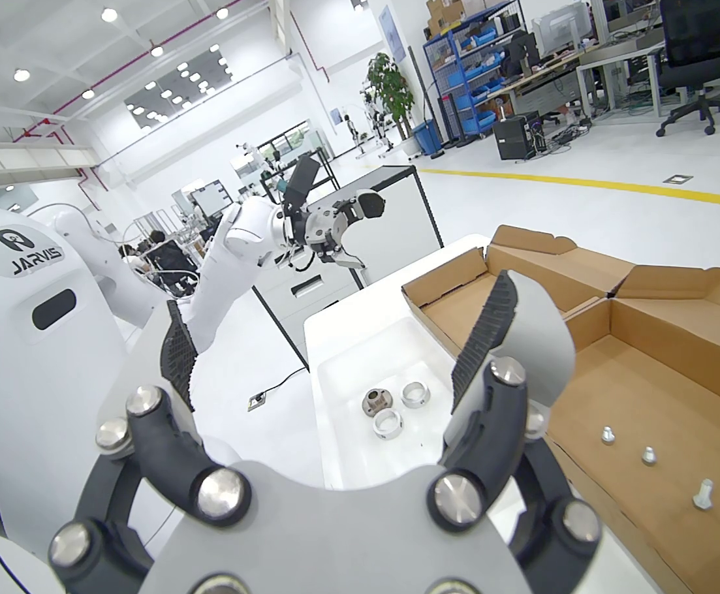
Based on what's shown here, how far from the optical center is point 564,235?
2.012 m

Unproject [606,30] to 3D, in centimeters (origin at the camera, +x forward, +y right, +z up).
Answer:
(316.1, 272.5, 292.0)

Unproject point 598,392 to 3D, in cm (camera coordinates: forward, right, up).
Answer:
(42.1, 31.4, -12.8)

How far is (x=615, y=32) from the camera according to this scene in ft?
10.025

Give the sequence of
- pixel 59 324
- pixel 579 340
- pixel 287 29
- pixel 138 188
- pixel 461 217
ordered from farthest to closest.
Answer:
pixel 138 188 → pixel 287 29 → pixel 461 217 → pixel 579 340 → pixel 59 324

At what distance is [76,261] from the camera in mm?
350

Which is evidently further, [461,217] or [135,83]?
[135,83]

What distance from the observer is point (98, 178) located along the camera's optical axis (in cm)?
580.2

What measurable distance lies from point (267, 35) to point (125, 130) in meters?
3.364

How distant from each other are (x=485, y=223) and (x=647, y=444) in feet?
8.242

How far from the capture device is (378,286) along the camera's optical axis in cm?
94.4

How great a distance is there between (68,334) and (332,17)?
756.7 cm

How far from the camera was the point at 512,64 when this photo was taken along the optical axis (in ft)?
11.790

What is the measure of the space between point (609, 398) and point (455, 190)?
138.48 inches

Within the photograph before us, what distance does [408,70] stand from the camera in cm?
468.3

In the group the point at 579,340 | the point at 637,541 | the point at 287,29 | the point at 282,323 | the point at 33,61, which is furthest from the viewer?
the point at 287,29

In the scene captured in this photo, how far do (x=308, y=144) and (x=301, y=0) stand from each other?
2585mm

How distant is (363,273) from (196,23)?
7.038m

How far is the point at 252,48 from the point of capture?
5.649 m

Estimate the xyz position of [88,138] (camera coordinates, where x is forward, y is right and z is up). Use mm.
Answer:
(5627, -5389, 3117)

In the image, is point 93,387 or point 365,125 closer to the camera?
point 93,387

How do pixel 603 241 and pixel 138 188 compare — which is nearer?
pixel 603 241

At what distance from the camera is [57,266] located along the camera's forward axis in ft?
1.045
